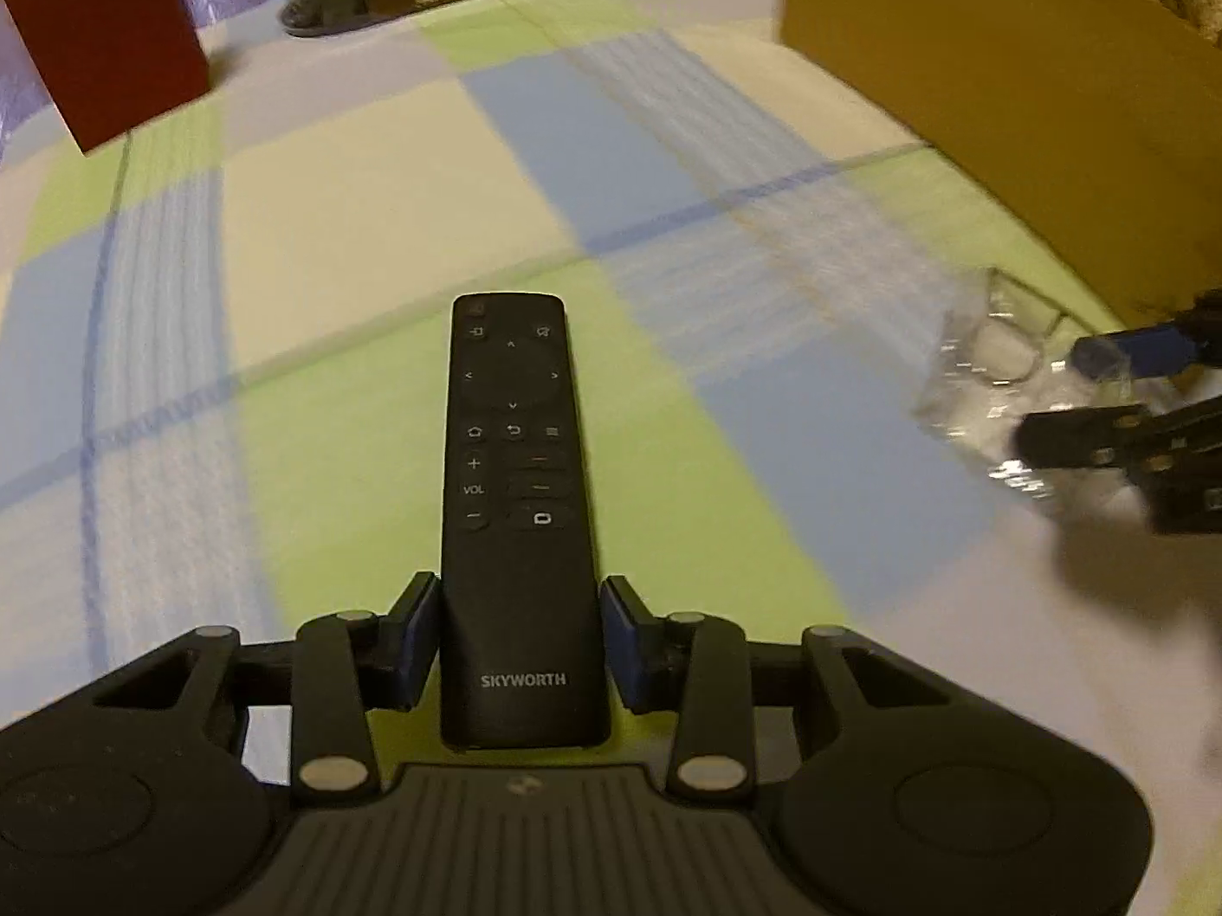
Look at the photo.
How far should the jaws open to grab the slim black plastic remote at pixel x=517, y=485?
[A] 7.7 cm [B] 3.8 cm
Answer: B
